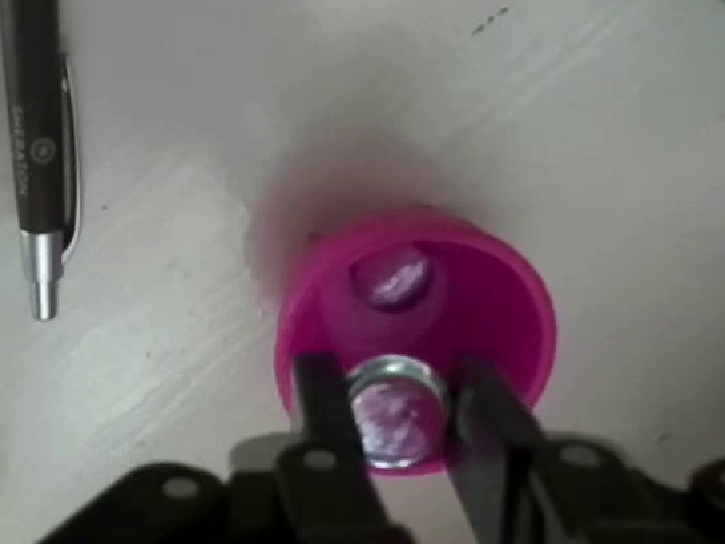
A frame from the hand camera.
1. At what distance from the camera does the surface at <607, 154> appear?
about 23.3 centimetres
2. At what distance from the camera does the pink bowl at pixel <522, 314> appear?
about 20.3 centimetres
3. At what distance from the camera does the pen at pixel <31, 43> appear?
about 18.7 centimetres
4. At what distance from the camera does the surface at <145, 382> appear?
about 23.3 centimetres
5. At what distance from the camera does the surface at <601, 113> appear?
about 22.8 centimetres
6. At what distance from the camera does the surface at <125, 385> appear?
about 23.2 centimetres
